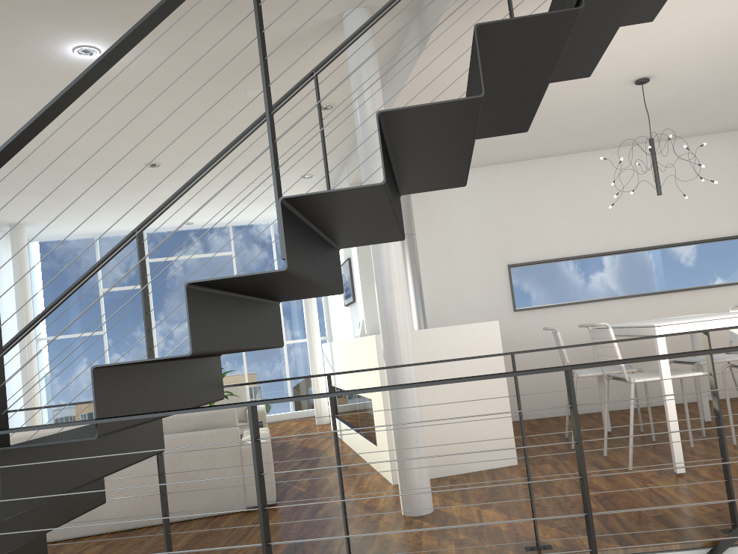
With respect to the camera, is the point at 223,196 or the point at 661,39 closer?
the point at 661,39

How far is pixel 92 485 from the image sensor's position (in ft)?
7.81

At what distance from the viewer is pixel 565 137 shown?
16.9 feet

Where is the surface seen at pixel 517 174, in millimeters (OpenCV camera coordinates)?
(1282, -884, 5742)

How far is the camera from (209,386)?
2.30 meters

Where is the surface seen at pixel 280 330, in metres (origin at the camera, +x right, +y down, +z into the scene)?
(-0.32, 0.20, 2.41)

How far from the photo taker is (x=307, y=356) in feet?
26.6

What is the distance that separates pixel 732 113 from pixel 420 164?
161 inches

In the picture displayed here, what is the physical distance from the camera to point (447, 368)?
3.82 meters

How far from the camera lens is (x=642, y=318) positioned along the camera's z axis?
5.53m

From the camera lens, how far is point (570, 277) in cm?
571

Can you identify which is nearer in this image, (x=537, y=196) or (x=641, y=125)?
(x=641, y=125)

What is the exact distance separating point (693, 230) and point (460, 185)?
3.97m

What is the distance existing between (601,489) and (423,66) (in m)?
2.28

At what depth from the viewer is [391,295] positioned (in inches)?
121

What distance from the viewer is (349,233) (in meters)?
2.13

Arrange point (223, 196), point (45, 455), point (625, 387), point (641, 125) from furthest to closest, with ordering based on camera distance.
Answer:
point (223, 196), point (625, 387), point (641, 125), point (45, 455)

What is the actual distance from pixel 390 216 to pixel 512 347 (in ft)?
13.0

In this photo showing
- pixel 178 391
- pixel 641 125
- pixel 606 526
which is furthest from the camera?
pixel 641 125

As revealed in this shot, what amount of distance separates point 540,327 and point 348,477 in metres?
2.37

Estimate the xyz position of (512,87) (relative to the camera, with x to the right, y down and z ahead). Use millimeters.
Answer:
(419, -551, 1942)

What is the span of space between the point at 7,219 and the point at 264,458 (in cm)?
445

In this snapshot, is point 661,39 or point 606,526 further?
point 661,39
